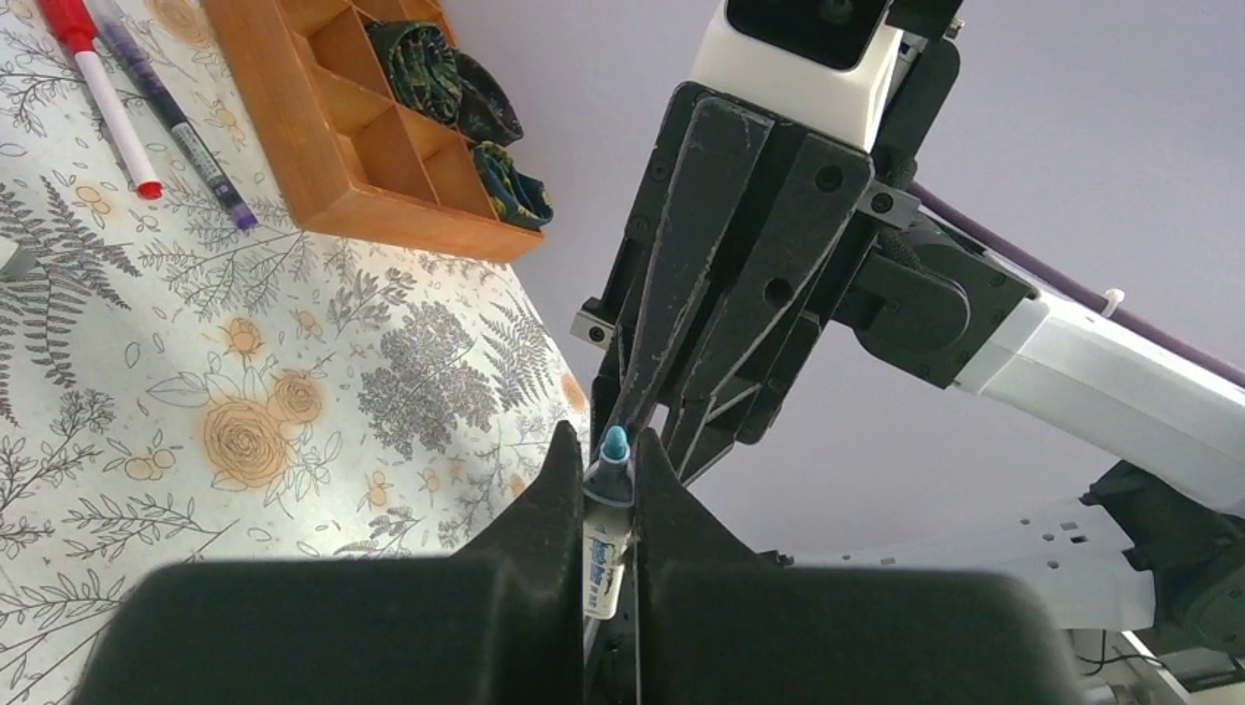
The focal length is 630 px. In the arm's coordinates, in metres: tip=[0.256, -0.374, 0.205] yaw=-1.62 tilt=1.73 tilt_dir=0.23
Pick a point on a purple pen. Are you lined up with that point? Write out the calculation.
Purple pen: at (118, 40)
Spot straight below the gripper: (97, 679)
Gap right in the picture ~ -0.186 m, ignoring height (the point only appears right of the landing spot because of the viewpoint)
Gap up in the picture ~ 0.233 m
Picture right, in the arm's axes = (cos(yaw), sin(yaw)) = (cos(-1.62), sin(-1.62)) = (-0.049, -0.999)
Picture up, in the arm's axes = (-sin(yaw), cos(yaw)) = (0.999, -0.049)
Move = gap right * picture right + gap up * picture up = -0.186 * (-0.049, -0.999) + 0.233 * (0.999, -0.049) = (0.242, 0.174) m
New position = tip + move = (0.256, -0.374) + (0.242, 0.174) = (0.498, -0.200) m
Length of the move = sqrt(0.242**2 + 0.174**2) = 0.298 m
Lined up (within 0.02 m)? 0.298 >= 0.02, so no
